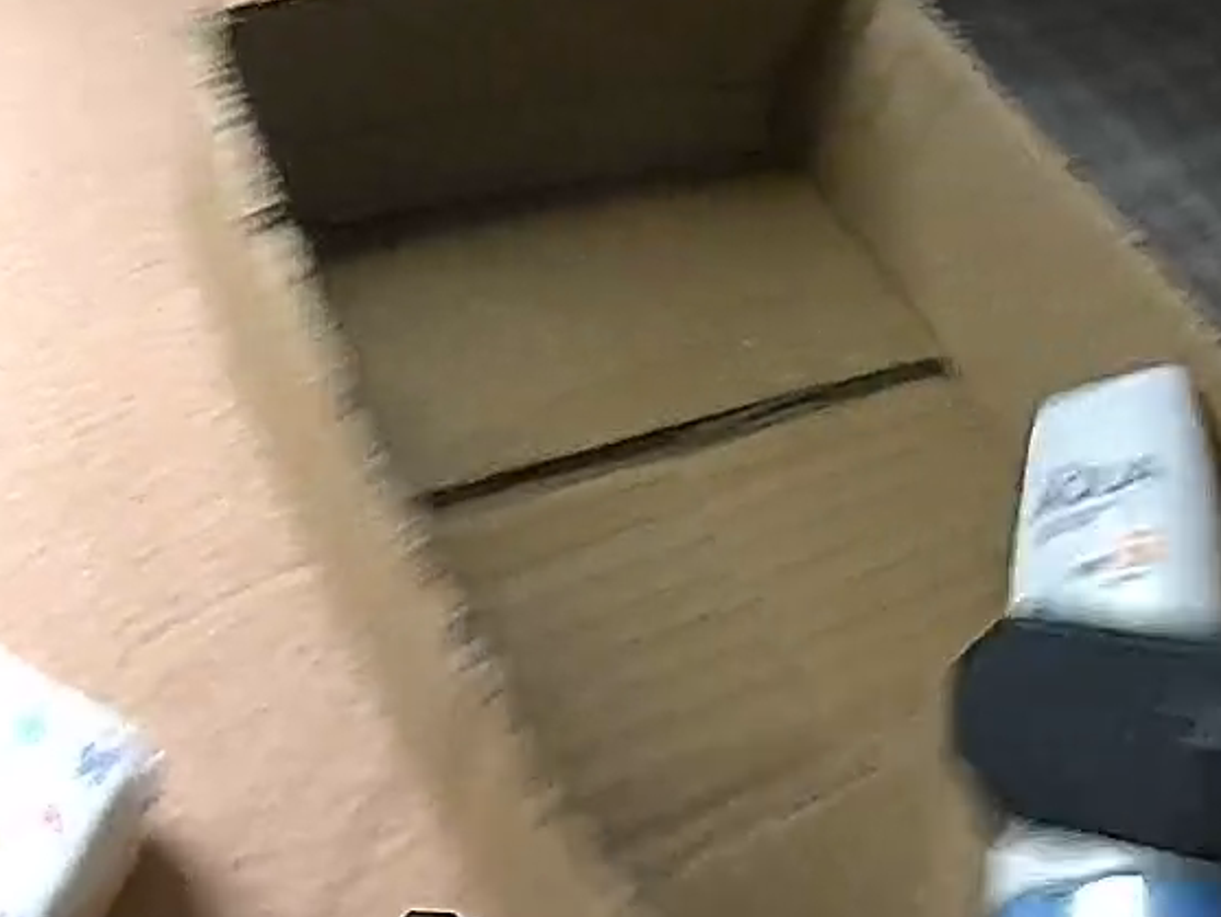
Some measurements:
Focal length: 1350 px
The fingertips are 10 cm off the table.
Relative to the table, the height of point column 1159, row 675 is 15 cm.
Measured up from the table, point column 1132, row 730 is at 15 cm.
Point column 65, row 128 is 0 cm above the table.
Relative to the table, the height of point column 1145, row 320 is 6 cm.
